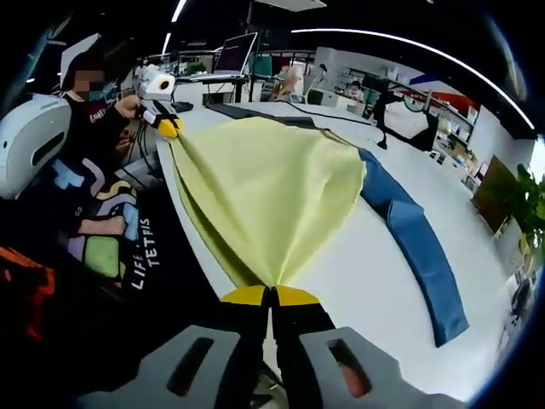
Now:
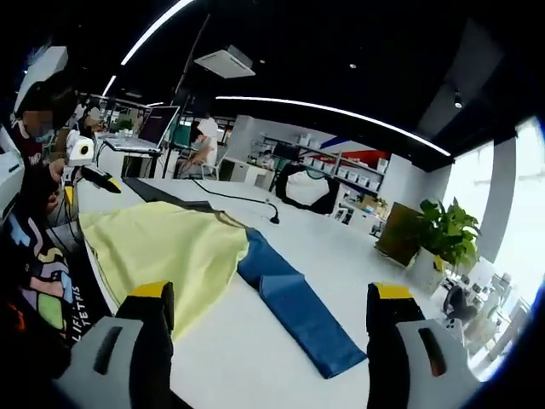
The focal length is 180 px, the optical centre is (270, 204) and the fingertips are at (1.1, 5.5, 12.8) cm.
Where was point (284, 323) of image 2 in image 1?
[411, 262]
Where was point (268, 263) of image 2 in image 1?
[387, 188]
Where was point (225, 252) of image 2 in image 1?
[342, 169]
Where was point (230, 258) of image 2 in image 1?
[352, 175]
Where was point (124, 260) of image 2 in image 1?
[218, 176]
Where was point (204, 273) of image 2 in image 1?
[324, 190]
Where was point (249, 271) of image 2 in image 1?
[371, 193]
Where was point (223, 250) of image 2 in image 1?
[339, 166]
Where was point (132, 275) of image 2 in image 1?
[229, 193]
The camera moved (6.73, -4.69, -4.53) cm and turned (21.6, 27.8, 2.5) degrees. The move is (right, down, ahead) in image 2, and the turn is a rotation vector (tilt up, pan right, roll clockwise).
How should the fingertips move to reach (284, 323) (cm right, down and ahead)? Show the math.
Match in image 1: (411, 262)
Lens distortion: too large to triangulate
Estimated depth ≈ 22.6 cm
Right of the camera ≈ 2.2 cm
Down from the camera ≈ 17.9 cm
Offset = (right, down, depth) − fingertips = (2.2, 17.9, 22.6) − (1.1, 5.5, 12.8) = (1.1, 12.4, 9.8) cm
Would closing now pinch that exact spot? no
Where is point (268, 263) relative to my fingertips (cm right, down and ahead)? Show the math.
Match in image 1: (387, 188)
Lens distortion: too large to triangulate
Estimated depth ≈ 37.5 cm
Right of the camera ≈ -0.4 cm
Down from the camera ≈ 12.9 cm
Offset = (right, down, depth) − fingertips = (-0.4, 12.9, 37.5) − (1.1, 5.5, 12.8) = (-1.5, 7.4, 24.7) cm
Would closing now pinch that exact spot? no
